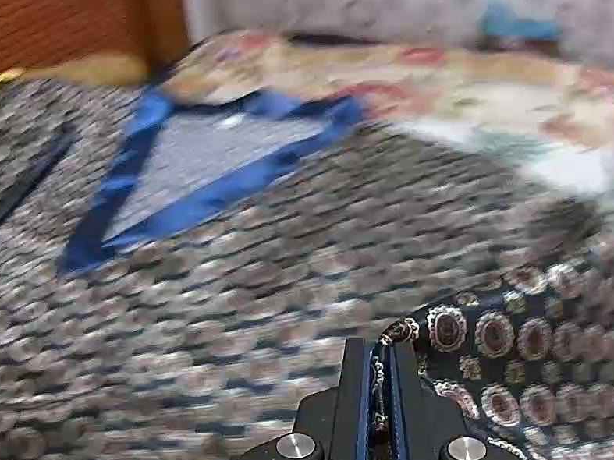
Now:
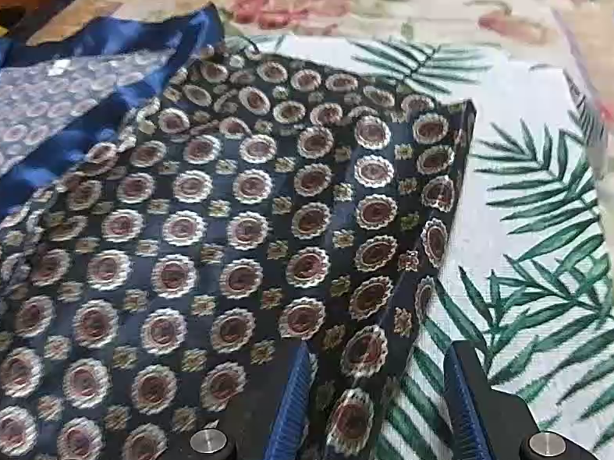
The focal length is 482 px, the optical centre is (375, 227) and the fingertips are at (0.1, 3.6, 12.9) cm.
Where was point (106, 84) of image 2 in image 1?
[274, 140]
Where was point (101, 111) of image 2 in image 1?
[275, 158]
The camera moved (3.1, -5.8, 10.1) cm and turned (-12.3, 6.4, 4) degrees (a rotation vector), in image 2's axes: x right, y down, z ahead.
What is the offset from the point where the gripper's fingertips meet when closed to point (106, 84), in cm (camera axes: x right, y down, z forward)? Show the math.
Match in image 1: (274, 140)
Lens distortion: too large to triangulate
Depth by eye ≈ 24.2 cm
Right of the camera ≈ -15.8 cm
Down from the camera ≈ -8.4 cm
Offset = (right, down, depth) − fingertips = (-15.8, -8.4, 24.2) − (0.1, 3.6, 12.9) = (-15.9, -12.0, 11.3) cm
Between the fingers? no
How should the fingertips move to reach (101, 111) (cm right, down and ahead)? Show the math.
Match in image 1: (275, 158)
Lens distortion: too large to triangulate
Depth by eye ≈ 22.1 cm
Right of the camera ≈ -14.6 cm
Down from the camera ≈ -6.2 cm
Offset = (right, down, depth) − fingertips = (-14.6, -6.2, 22.1) − (0.1, 3.6, 12.9) = (-14.7, -9.8, 9.2) cm
Between the fingers? no
